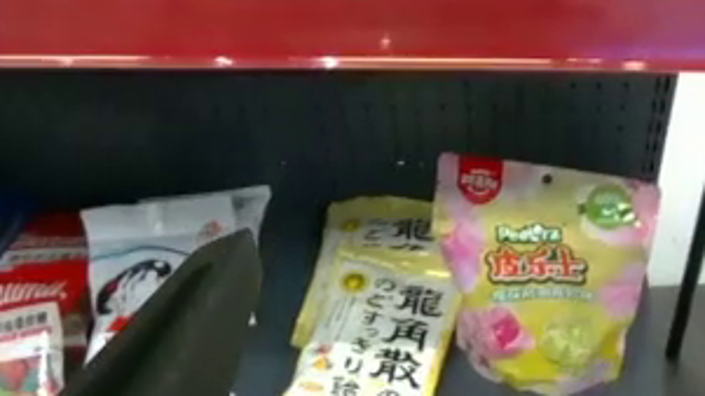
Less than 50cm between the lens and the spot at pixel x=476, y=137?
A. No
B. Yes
A. No
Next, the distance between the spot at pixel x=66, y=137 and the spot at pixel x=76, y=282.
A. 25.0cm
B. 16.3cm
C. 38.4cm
B. 16.3cm
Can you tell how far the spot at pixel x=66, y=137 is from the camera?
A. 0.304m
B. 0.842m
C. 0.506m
B. 0.842m
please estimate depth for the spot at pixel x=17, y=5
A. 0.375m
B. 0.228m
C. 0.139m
A. 0.375m
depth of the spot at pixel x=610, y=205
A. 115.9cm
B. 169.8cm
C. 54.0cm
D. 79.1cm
C. 54.0cm
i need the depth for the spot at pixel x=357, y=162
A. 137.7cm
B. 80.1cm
B. 80.1cm
